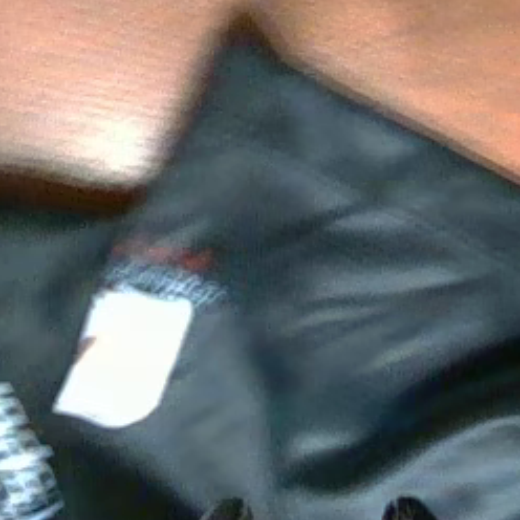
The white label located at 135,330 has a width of 2.5 cm.
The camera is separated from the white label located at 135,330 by 17.8 cm.
